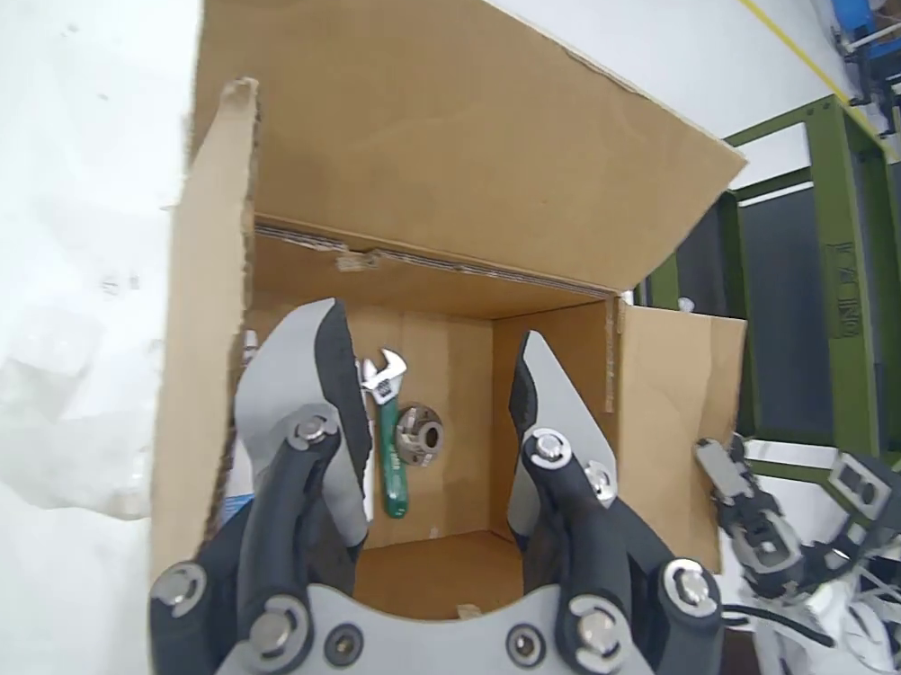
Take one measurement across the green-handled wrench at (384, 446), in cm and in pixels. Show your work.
Real size ≈ 15.0 cm
Opposite edges: (383, 349), (385, 511)
Size in pixels = √((385 − 383)² + (511 − 349)²) = 162 px
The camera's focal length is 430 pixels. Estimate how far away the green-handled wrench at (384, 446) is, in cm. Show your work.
Depth = focal length × real size ÷ size in pixels = 430 × 15.0 ÷ 162 = 39.8 cm
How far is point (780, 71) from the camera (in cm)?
264.3
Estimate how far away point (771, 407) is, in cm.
107.1
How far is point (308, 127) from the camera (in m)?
0.176
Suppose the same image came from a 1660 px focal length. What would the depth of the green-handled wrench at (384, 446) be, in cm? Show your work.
Depth = focal length × real size ÷ size in pixels = 1660 × 15.0 ÷ 162 = 153.7 cm
